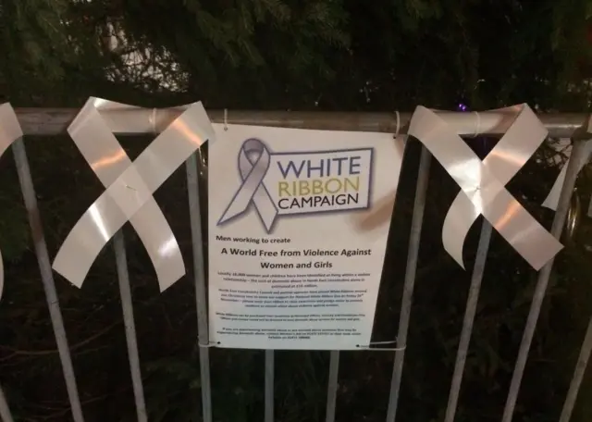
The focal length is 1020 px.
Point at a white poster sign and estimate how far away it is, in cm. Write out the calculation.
Location: (297, 234)
Endpoints: (277, 347), (317, 130)
Span in the image = sqrt((317 - 277)^2 + (347 - 130)^2) = 221 px
Actual span: about 37.4 cm
Depth = focal length * actual span / span in the image = 1020 * 37.4 / 221 = 172.6 cm
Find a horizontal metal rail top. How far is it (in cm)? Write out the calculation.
Location: (298, 121)
Endpoints: (20, 117), (580, 121)
Span in the image = sqrt((580 - 20)^2 + (121 - 117)^2) = 560 px
Actual span: about 90.0 cm
Depth = focal length * actual span / span in the image = 1020 * 90.0 / 560 = 163.9 cm
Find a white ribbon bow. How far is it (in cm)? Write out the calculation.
Location: (130, 189)
Endpoints: (79, 287), (154, 113)
Span in the image = sqrt((154 - 79)^2 + (287 - 113)^2) = 189 px
Actual span: about 30.3 cm
Depth = focal length * actual span / span in the image = 1020 * 30.3 / 189 = 163.5 cm
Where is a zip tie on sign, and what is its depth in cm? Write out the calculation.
Location: (382, 348)
Endpoints: (355, 346), (406, 346)
Span in the image = 406 - 355 = 51 px
Actual span: about 9.3 cm
Depth = focal length * actual span / span in the image = 1020 * 9.3 / 51 = 186.0 cm
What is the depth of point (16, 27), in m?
1.619
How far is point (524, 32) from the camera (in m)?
1.743
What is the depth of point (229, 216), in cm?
170.5
